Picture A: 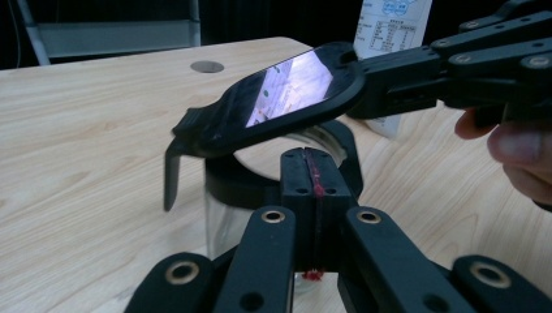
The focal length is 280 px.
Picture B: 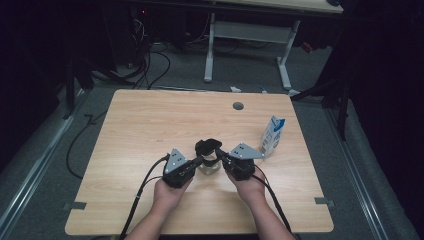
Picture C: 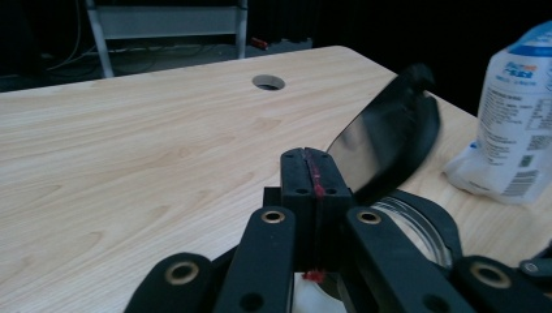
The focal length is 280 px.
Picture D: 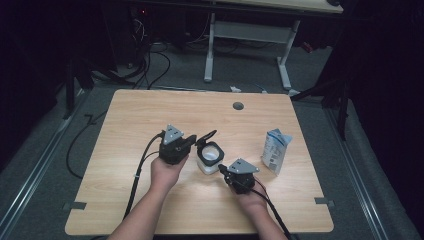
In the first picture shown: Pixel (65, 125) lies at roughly 26.3cm from the camera.
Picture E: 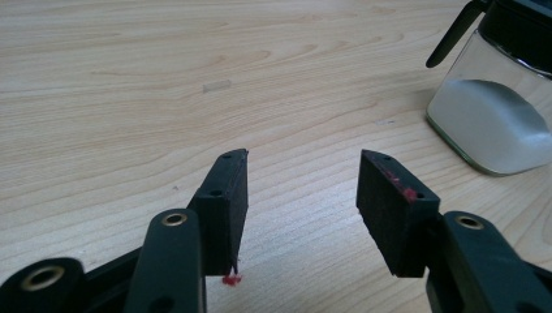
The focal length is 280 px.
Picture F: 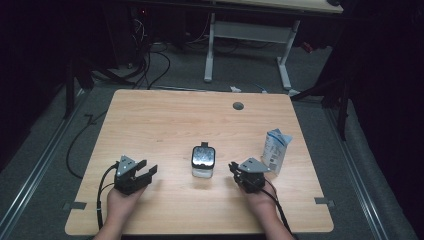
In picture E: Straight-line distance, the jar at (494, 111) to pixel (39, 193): 26.1cm.
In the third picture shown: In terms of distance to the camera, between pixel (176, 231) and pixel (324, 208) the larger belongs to pixel (176, 231).
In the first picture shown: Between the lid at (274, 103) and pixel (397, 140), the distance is 25.4cm.
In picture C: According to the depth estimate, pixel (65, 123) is 28.9cm from the camera.
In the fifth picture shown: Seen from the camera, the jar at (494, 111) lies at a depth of 17.9cm.
